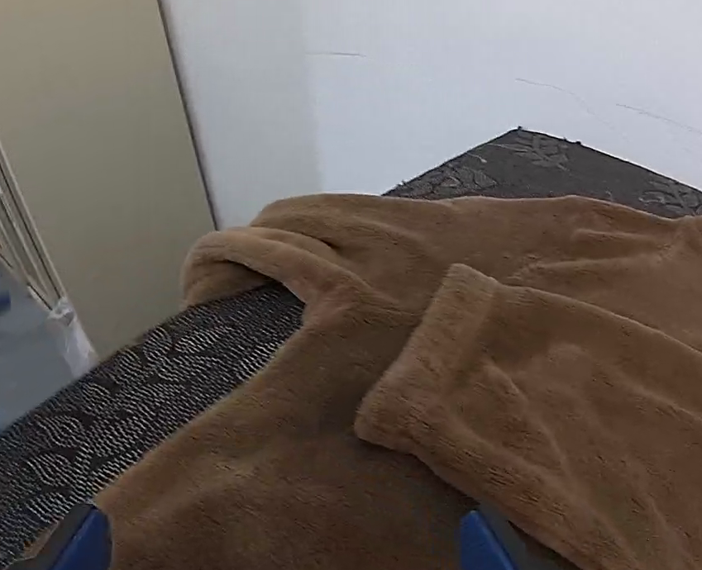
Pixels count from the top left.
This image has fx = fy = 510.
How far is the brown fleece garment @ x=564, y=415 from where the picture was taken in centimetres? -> Roughly 19.0 cm.
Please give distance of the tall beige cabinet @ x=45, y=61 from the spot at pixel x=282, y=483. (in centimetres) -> Roughly 92.4 cm.
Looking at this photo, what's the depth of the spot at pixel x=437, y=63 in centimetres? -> Roughly 59.9 cm.
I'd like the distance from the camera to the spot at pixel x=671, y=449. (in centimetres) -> Roughly 17.8 cm.
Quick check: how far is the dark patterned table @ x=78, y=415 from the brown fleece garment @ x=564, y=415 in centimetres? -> Roughly 22.8 cm.
